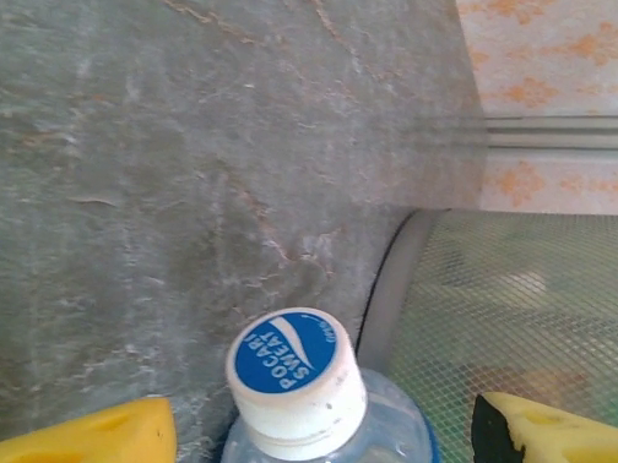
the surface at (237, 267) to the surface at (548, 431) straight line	9.6 cm
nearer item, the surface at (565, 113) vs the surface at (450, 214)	the surface at (450, 214)
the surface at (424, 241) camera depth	27.2 cm
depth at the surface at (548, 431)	7.1 cm
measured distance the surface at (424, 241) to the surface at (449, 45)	15.4 cm
